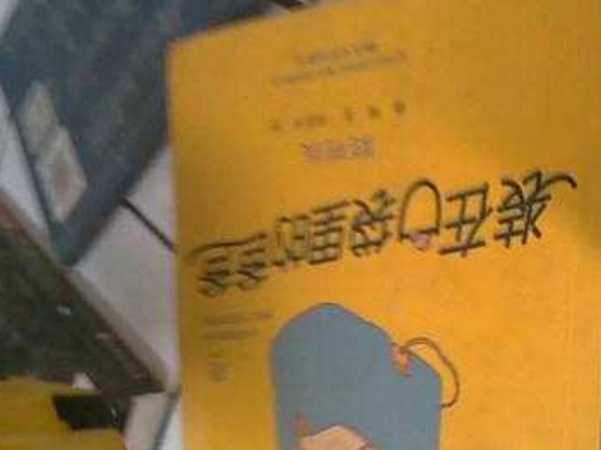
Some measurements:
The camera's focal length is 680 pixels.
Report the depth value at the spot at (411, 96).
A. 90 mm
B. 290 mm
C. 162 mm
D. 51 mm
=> C.
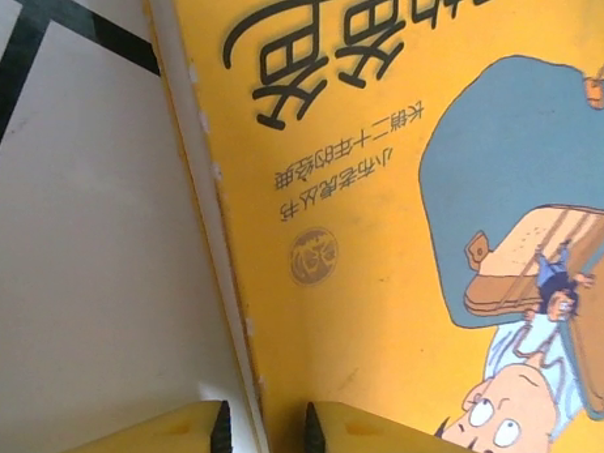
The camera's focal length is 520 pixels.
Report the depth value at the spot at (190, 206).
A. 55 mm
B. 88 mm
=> B.
